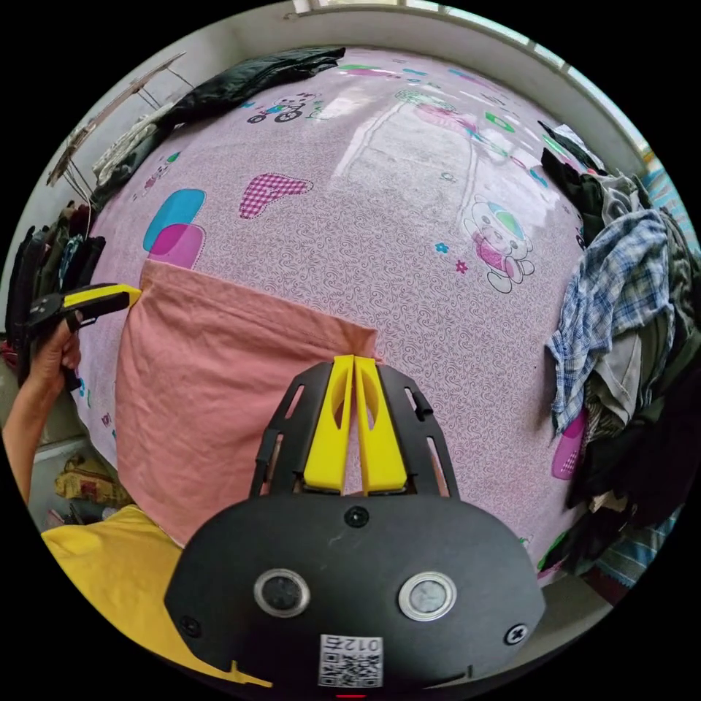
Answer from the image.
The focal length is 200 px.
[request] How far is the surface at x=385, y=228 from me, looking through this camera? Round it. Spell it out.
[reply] eight inches
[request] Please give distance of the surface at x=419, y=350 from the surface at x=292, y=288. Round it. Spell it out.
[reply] six inches
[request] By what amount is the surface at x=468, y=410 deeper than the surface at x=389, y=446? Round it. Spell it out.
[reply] five inches
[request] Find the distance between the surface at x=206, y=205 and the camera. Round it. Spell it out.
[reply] eight inches
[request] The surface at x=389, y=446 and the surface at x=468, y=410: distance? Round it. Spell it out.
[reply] seven inches
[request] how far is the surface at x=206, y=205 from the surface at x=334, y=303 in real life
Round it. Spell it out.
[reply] eleven inches
